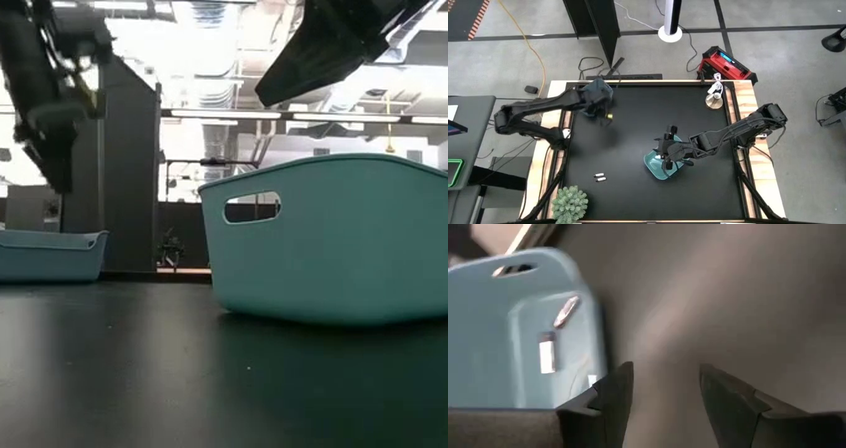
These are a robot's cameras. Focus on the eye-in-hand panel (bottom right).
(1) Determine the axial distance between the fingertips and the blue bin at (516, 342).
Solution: Approximately 14.5 centimetres
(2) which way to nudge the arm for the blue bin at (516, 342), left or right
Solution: Left
